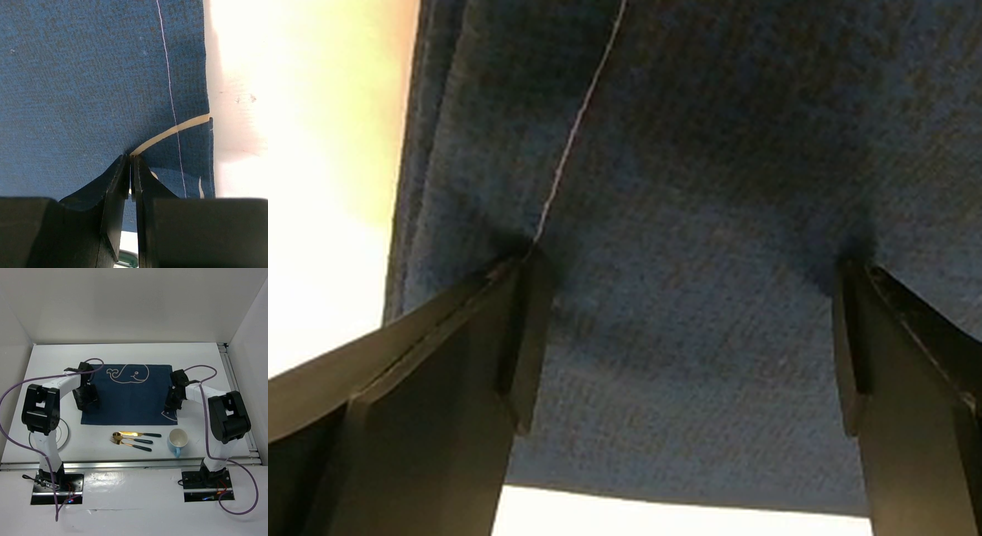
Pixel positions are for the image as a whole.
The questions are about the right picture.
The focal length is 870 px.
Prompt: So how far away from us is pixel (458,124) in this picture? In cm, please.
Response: Around 12.6 centimeters.

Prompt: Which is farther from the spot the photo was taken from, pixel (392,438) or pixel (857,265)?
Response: Pixel (857,265) lies farther out.

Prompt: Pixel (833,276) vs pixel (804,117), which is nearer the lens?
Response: Going with pixel (804,117).

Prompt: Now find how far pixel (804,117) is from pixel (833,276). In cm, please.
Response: Roughly 3.8 centimeters.

